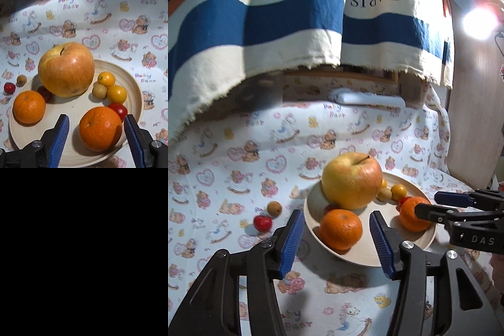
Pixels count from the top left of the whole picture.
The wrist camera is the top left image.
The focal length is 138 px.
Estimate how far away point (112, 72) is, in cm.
23.1
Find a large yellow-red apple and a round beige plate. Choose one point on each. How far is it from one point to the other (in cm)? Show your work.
Large yellow-red apple: pixel (66, 70), depth ≈ 16.7 cm
Round beige plate: pixel (132, 83), depth ≈ 20.0 cm
Offset across the image ≈ 9.2 cm
Depth offset = 20.0 - 16.7 = 3.3 cm
Straight-line distance = √(offset across the image² + depth offset²) = √(9.2² + 3.3²) = 9.8 cm
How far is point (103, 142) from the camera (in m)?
0.12
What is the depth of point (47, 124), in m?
0.18
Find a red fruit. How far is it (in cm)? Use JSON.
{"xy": [9, 88], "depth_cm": 23.8}
